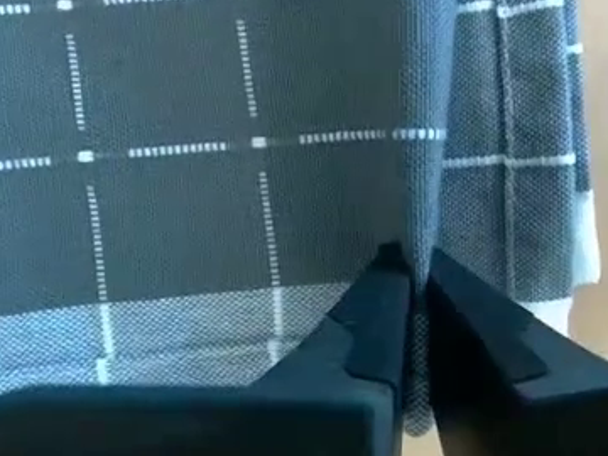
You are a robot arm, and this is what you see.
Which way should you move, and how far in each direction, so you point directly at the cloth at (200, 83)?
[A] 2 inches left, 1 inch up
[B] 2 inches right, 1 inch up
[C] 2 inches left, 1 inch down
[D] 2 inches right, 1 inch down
A

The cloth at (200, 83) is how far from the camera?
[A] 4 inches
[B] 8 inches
A

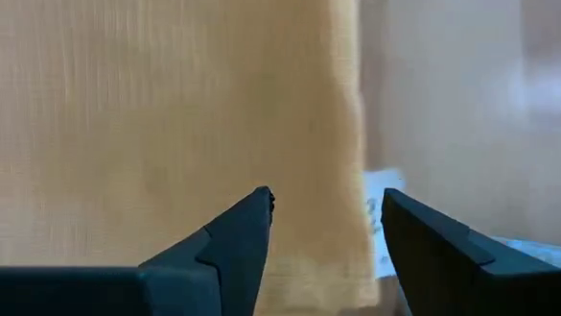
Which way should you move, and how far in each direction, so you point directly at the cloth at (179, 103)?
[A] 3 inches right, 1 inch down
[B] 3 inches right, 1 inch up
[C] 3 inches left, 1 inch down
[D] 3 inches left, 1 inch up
D

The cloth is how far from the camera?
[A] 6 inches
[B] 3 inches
A

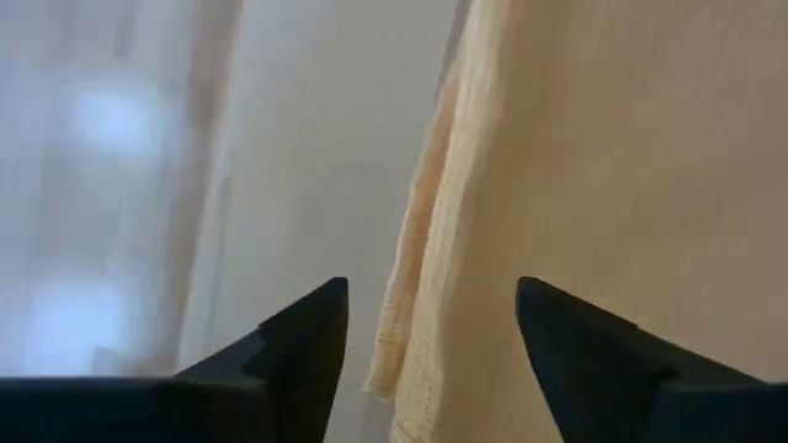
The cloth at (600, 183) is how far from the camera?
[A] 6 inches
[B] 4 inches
A

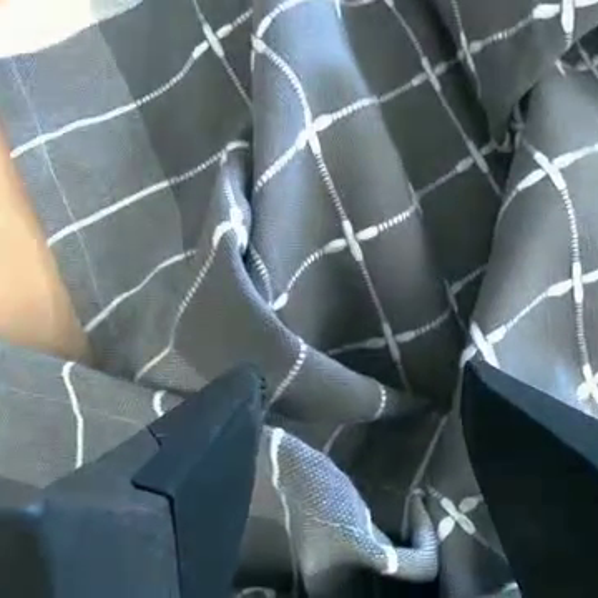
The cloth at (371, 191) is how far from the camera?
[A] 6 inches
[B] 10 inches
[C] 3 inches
A

